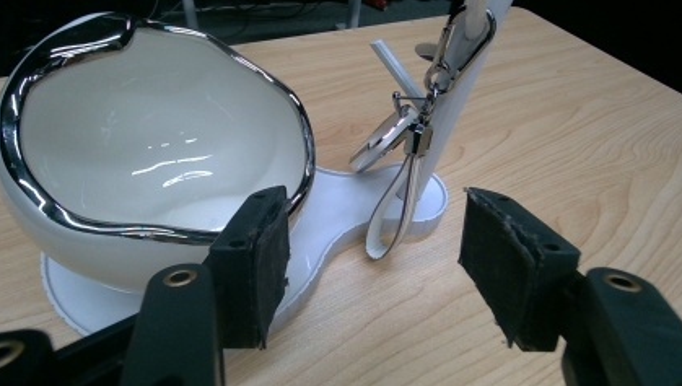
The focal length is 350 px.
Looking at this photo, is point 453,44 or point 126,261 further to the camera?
point 453,44

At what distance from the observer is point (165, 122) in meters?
0.208

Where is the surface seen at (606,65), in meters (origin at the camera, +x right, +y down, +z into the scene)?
(0.353, -0.169, 0.465)

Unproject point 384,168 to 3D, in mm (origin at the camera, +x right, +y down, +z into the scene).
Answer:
(34, -19, 274)

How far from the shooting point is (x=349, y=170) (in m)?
0.287

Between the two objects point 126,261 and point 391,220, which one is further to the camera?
point 391,220

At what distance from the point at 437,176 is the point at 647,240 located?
171 mm

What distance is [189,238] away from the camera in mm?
135

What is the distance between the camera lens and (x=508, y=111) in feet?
1.209

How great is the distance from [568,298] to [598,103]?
430mm

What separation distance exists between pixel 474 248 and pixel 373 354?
0.127 meters

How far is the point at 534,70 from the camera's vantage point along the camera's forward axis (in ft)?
1.423

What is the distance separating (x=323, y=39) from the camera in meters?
0.423

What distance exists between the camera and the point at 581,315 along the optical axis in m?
0.065

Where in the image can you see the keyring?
[399,140]

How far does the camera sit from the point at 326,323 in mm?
204

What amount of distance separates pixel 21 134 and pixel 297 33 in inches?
73.16

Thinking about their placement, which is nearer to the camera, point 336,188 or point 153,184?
point 153,184
